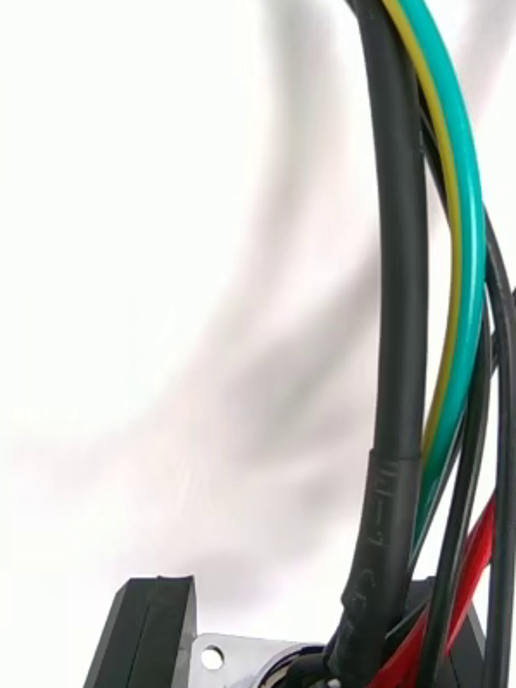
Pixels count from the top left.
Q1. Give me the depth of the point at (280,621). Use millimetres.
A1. 144 millimetres.

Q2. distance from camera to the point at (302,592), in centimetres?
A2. 13.9 centimetres.

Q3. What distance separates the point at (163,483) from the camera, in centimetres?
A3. 12.8 centimetres.

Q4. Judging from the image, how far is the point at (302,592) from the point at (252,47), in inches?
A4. 4.1 inches.

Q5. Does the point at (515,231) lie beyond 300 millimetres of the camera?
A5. Nope.

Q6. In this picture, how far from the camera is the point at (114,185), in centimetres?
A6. 10.6 centimetres.

